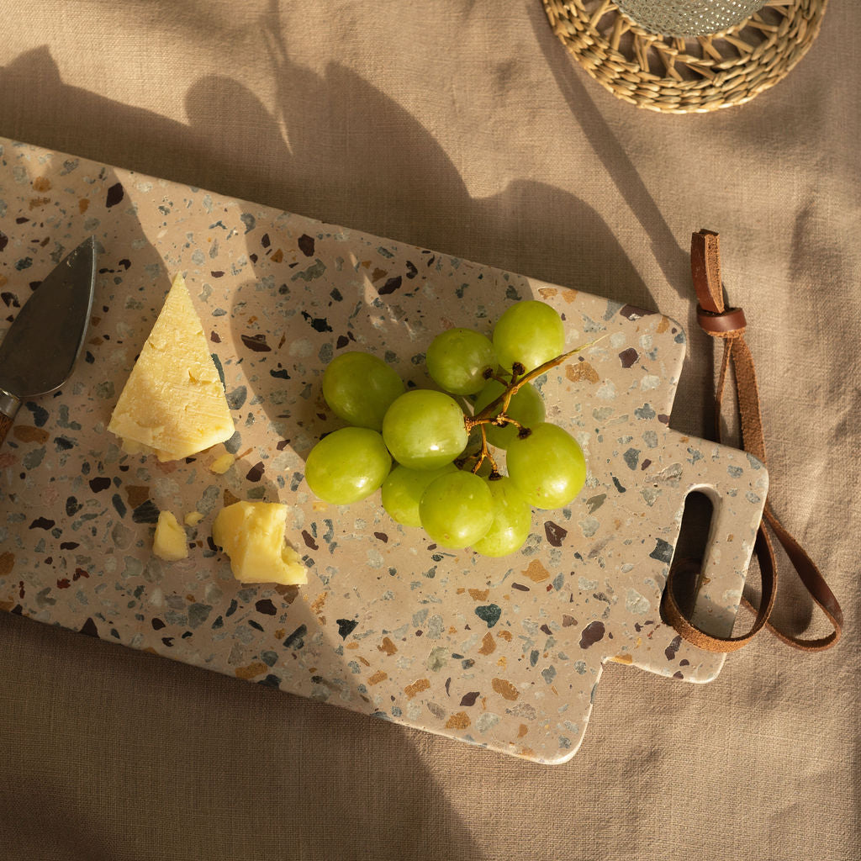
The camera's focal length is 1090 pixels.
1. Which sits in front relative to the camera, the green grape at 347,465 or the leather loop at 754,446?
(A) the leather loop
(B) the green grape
B
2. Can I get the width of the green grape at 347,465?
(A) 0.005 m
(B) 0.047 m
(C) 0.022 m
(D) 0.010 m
C
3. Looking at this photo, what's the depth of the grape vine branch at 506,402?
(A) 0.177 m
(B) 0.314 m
B
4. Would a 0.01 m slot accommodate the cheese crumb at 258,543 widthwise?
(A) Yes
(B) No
B
